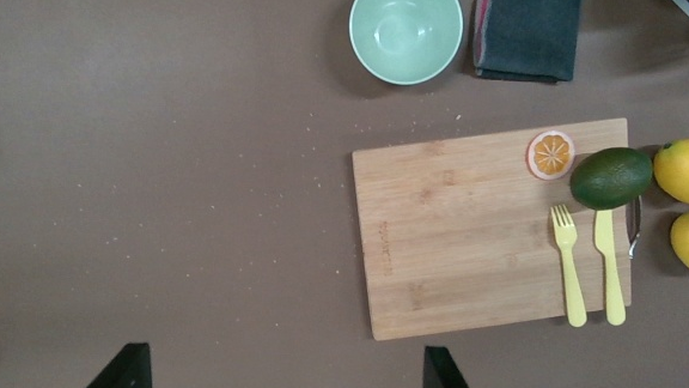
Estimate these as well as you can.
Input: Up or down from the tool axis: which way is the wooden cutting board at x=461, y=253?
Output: Down
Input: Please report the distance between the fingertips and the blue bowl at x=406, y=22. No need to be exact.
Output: About 447 millimetres
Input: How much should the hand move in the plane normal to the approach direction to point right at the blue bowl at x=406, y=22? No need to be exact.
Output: Right by 109 millimetres, then up by 205 millimetres
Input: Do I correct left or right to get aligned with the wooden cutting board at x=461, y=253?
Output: Right
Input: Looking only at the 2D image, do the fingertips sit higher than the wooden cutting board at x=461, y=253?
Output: No
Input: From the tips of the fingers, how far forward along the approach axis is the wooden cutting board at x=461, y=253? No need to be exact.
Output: About 393 millimetres
